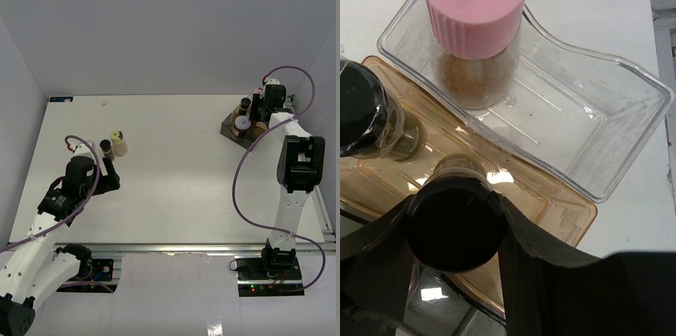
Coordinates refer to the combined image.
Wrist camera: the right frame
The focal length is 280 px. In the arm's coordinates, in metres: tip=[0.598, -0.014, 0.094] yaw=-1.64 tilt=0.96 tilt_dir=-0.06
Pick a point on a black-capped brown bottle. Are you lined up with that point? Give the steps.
Black-capped brown bottle: pixel (456, 234)
Where the gripper would land, going straight down: (457, 202)
Gap right in the image ≈ 0.001 m
Gap up in the image ≈ -0.012 m
Image right, in the arm's axes = (cos(yaw), sin(yaw)) = (cos(-1.64), sin(-1.64)) = (-0.069, -0.998)
Image up, in the arm's axes = (-sin(yaw), cos(yaw)) = (0.998, -0.069)
Move = gap right × image right + gap up × image up = 0.001 × (-0.069, -0.998) + (-0.012) × (0.998, -0.069) = (-0.012, 0.000) m
Goal = tip + move = (0.598, -0.014) + (-0.012, 0.000) = (0.586, -0.014) m
Length of the move = √((-0.012)² + 0.000²) = 0.012 m
Lined up (within 0.02 m)? 0.012 < 0.02, so yes
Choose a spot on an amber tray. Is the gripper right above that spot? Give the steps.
Amber tray: pixel (557, 210)
Where the gripper would land, going straight down: (457, 202)
Gap right in the image ≈ 0.069 m
Gap up in the image ≈ -0.007 m
Image right, in the arm's axes = (cos(yaw), sin(yaw)) = (cos(-1.64), sin(-1.64)) = (-0.069, -0.998)
Image up, in the arm's axes = (-sin(yaw), cos(yaw)) = (0.998, -0.069)
Move = gap right × image right + gap up × image up = 0.069 × (-0.069, -0.998) + (-0.007) × (0.998, -0.069) = (-0.012, -0.068) m
Goal = tip + move = (0.598, -0.014) + (-0.012, -0.068) = (0.586, -0.082) m
Length of the move = √((-0.012)² + (-0.068)²) = 0.069 m
Lined up (within 0.02 m)? 0.069 ≥ 0.02, so no
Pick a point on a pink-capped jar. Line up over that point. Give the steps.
Pink-capped jar: pixel (473, 28)
Where the gripper would land, going straight down: (457, 202)
Gap right in the image ≈ 0.007 m
Gap up in the image ≈ 0.075 m
Image right, in the arm's axes = (cos(yaw), sin(yaw)) = (cos(-1.64), sin(-1.64)) = (-0.069, -0.998)
Image up, in the arm's axes = (-sin(yaw), cos(yaw)) = (0.998, -0.069)
Move = gap right × image right + gap up × image up = 0.007 × (-0.069, -0.998) + 0.075 × (0.998, -0.069) = (0.074, -0.012) m
Goal = tip + move = (0.598, -0.014) + (0.074, -0.012) = (0.672, -0.026) m
Length of the move = √(0.074² + (-0.012)²) = 0.075 m
Lined up to begin with (within 0.02 m)? 0.075 ≥ 0.02, so no
